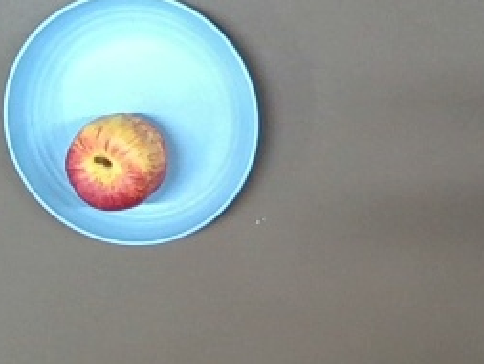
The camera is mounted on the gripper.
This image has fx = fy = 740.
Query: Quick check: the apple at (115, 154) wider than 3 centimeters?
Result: yes
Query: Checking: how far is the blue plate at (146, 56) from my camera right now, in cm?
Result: approximately 58.3 centimeters
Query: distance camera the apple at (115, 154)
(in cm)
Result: approximately 53.8 centimeters
